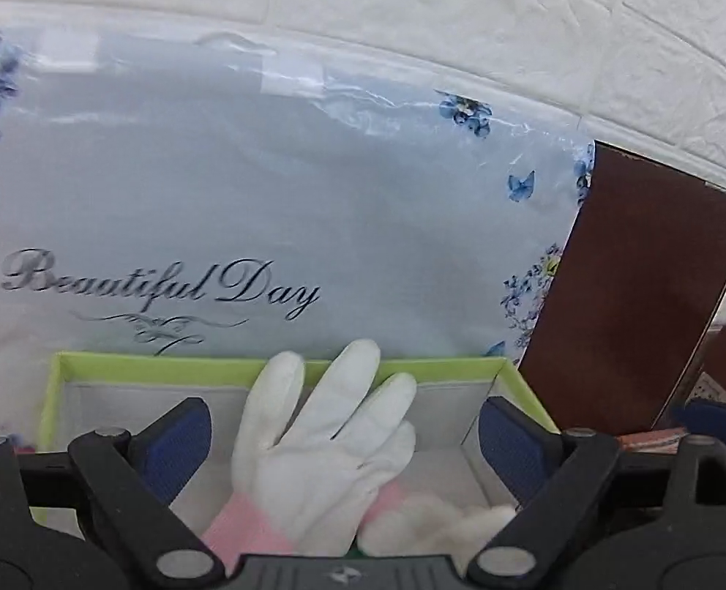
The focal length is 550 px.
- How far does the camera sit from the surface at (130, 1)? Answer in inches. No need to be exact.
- About 8 inches from the camera.
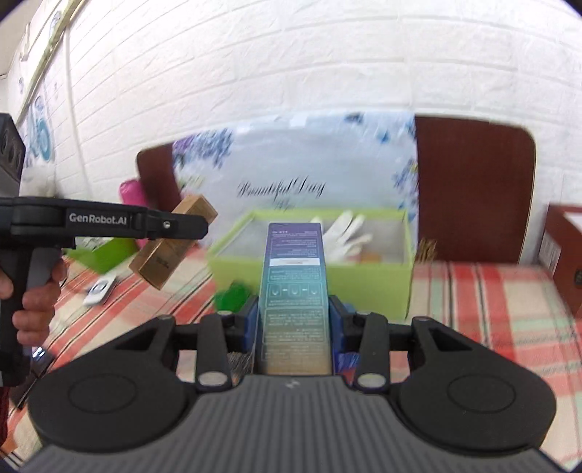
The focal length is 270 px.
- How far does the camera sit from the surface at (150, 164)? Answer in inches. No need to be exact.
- About 23 inches from the camera.
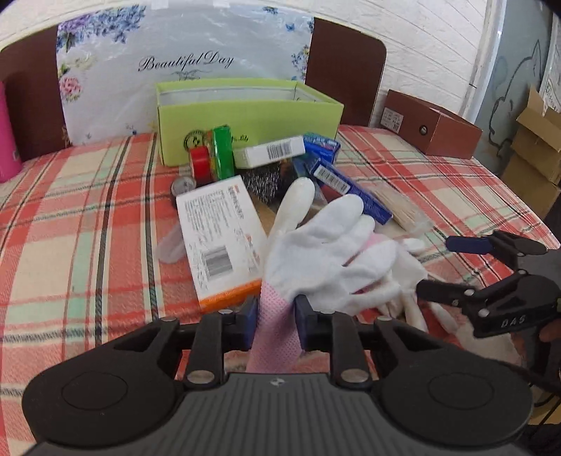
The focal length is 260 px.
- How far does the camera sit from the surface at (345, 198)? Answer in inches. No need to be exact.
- About 8 inches from the camera.
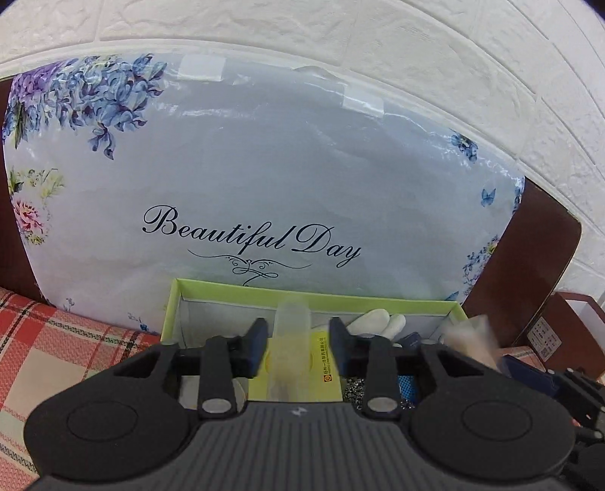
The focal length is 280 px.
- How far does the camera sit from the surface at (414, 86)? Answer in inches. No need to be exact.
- About 7 inches from the camera.
